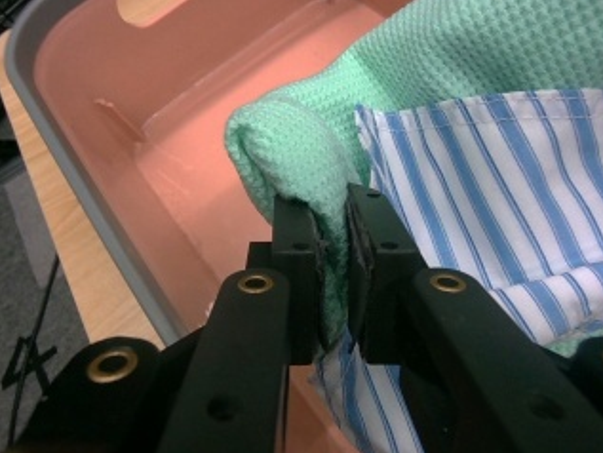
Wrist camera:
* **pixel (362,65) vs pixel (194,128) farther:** pixel (194,128)
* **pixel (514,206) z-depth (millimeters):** 112
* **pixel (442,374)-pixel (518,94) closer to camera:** pixel (442,374)
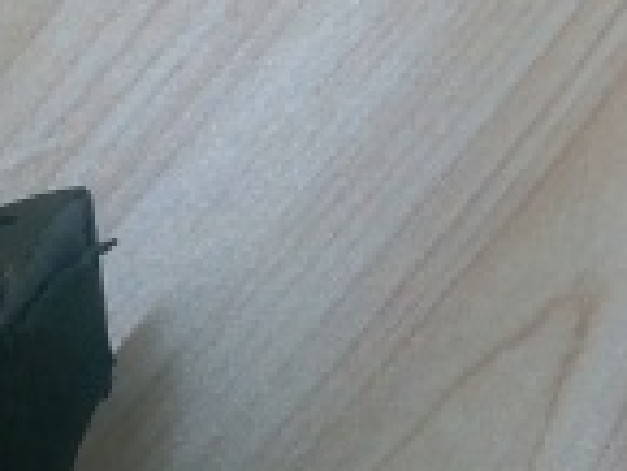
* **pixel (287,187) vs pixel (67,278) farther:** pixel (287,187)
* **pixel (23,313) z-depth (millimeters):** 77
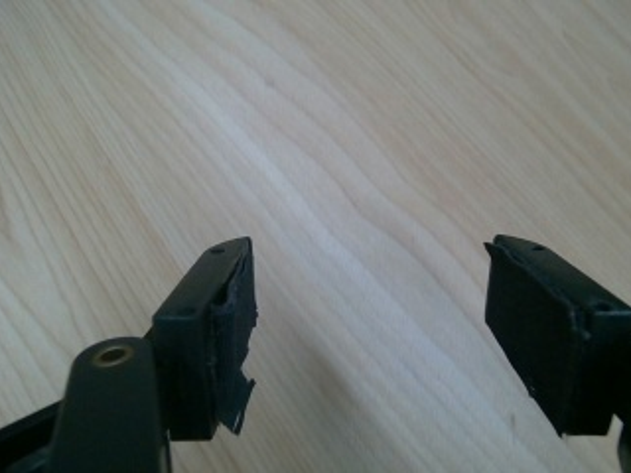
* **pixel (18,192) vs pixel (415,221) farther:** pixel (415,221)
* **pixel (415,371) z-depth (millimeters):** 153
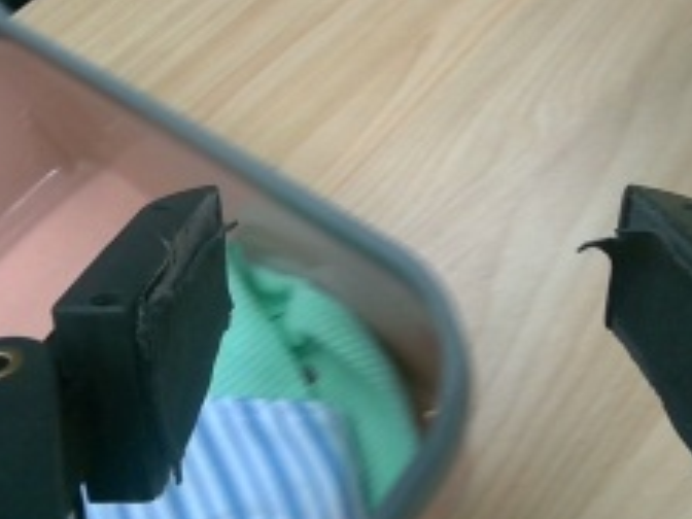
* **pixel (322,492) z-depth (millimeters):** 197
